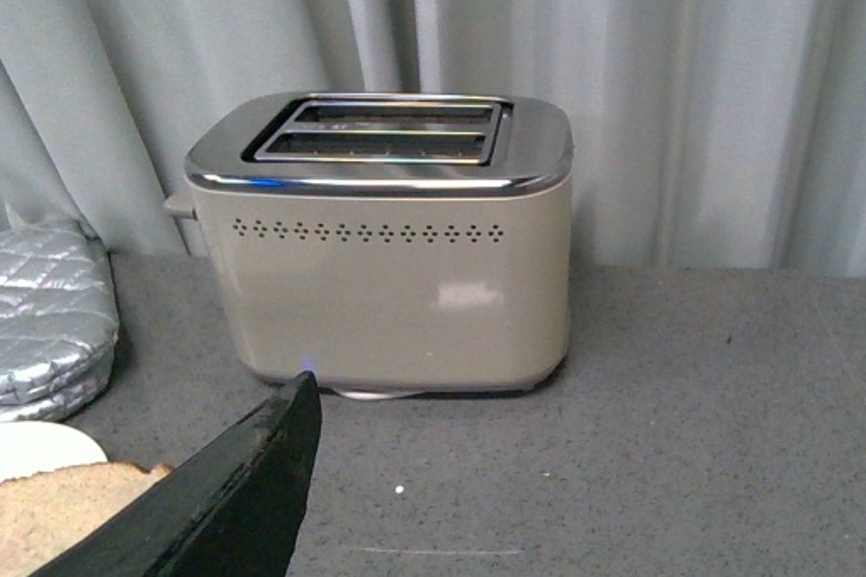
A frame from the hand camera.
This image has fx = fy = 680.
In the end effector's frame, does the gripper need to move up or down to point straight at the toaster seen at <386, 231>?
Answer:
down
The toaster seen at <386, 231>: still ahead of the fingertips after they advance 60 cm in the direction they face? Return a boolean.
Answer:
false
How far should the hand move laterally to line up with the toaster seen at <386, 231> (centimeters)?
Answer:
left 9.7
